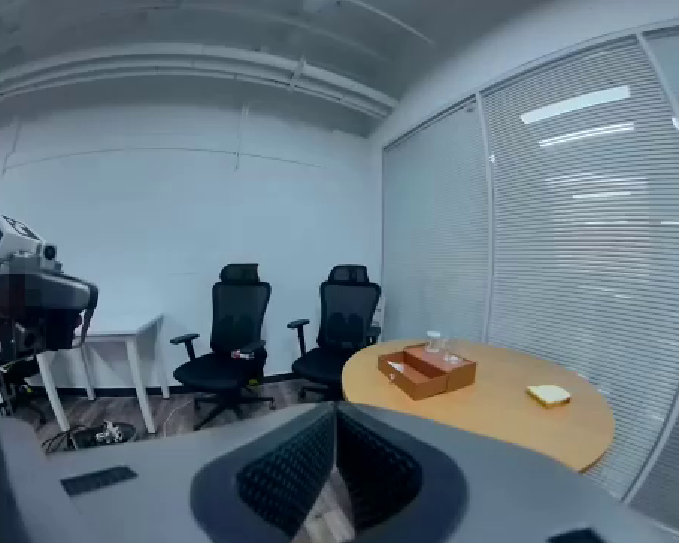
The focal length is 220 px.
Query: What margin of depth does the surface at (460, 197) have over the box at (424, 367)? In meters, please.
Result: 0.70 m.
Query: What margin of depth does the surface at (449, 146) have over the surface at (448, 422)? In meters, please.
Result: 1.01 m.
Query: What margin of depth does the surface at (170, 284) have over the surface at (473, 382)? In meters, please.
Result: 0.95 m.
